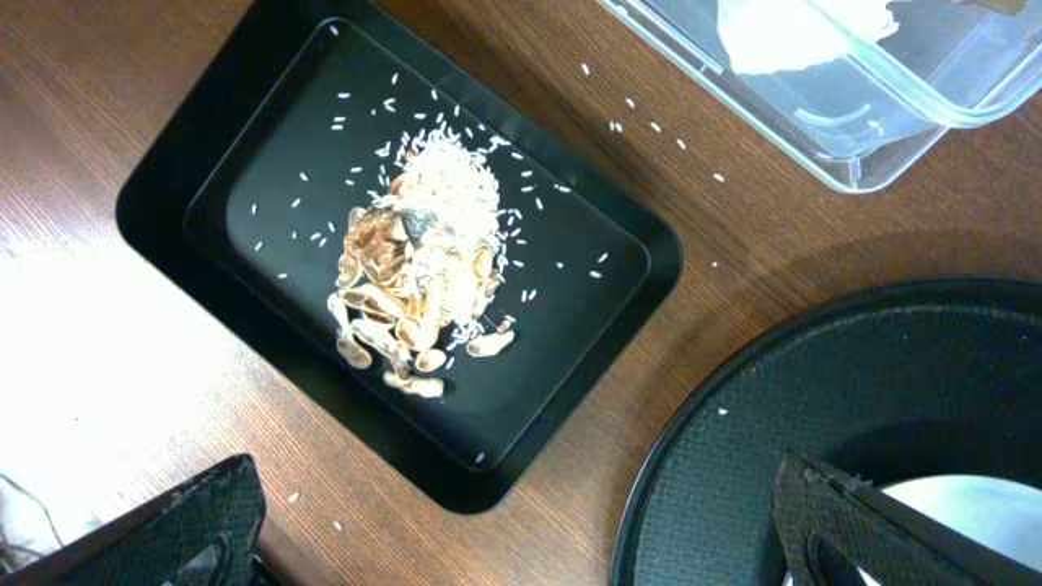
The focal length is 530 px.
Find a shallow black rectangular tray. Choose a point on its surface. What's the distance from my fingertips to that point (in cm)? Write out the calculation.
Where the fingertips would meet: pixel (517, 481), depth ≈ 9.5 cm
Shallow black rectangular tray: pixel (248, 152), depth ≈ 32.6 cm
Ahead = object depth − fingertip depth = 32.6 − 9.5 = 23.1 cm
Right of the fingertips ≈ -16.9 cm
Down from the fingertips ≈ -12.2 cm
Total distance = √(ahead² + right² + down²) = √(23.1² + (-16.9)² + (-12.2)²) = 31.1 cm
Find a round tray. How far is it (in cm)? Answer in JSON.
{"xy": [888, 384], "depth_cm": 29.0}
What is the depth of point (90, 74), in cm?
34.0
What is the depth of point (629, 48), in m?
0.307
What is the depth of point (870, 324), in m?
0.289
